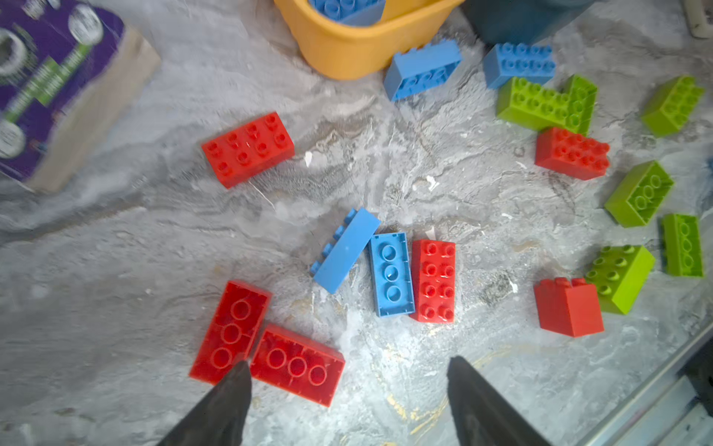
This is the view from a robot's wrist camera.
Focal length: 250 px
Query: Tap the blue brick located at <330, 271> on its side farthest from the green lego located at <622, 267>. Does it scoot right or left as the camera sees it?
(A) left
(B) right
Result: (B) right
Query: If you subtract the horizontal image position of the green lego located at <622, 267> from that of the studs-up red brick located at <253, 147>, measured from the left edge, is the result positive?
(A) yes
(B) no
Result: (B) no
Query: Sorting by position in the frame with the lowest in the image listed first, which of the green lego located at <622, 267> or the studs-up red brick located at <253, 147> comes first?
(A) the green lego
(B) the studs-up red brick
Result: (A) the green lego
